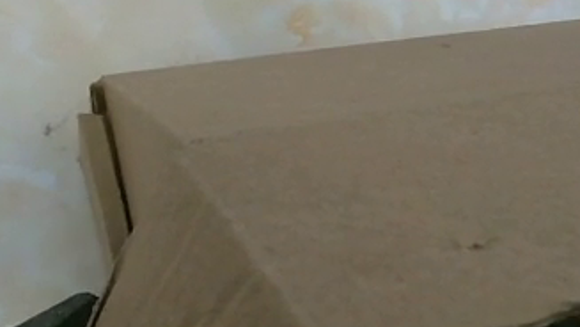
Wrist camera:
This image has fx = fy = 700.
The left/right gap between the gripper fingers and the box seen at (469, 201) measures 2 cm right.
